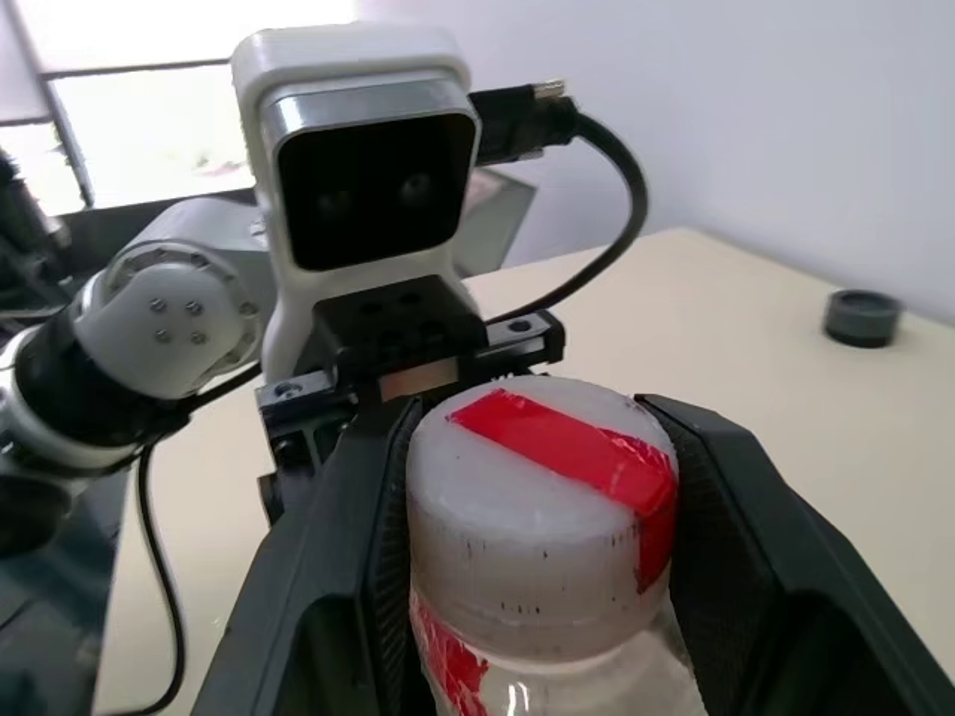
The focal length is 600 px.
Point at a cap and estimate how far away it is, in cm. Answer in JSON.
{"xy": [542, 507], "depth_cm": 7.3}
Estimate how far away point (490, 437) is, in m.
0.084
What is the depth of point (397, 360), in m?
0.128
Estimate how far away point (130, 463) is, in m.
0.247
